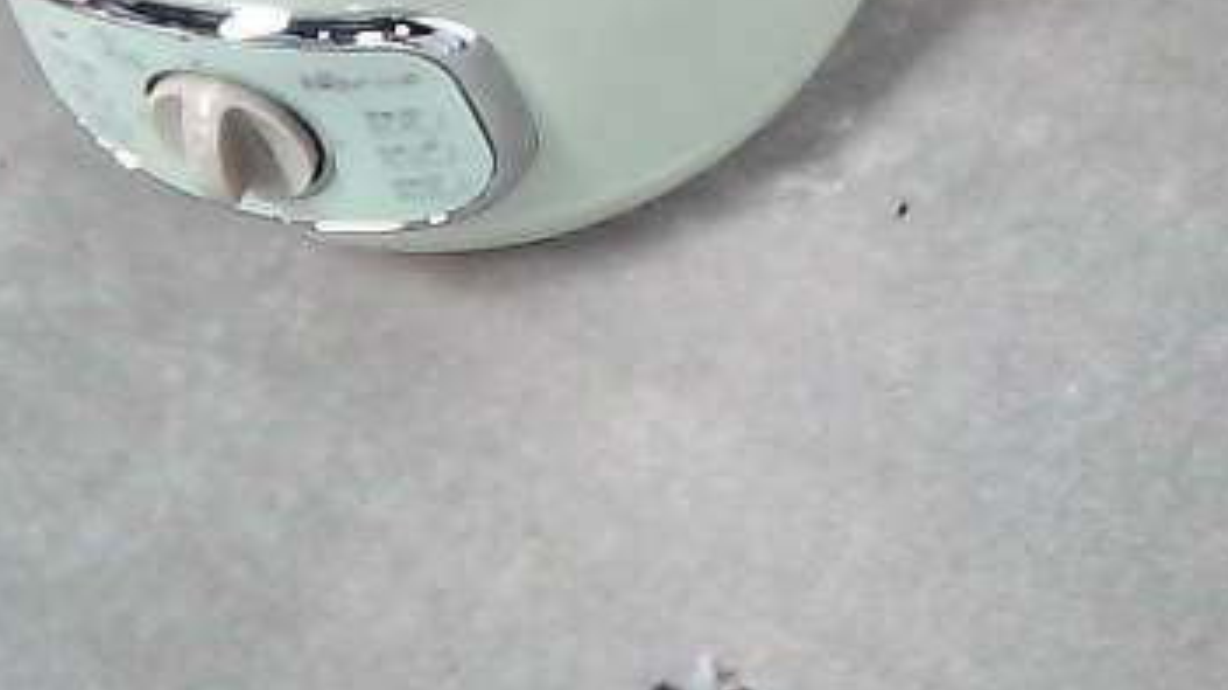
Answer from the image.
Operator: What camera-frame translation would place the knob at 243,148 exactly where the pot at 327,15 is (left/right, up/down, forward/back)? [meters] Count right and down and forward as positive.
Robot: [0.025, -0.023, -0.026]
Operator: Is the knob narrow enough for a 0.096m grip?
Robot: yes
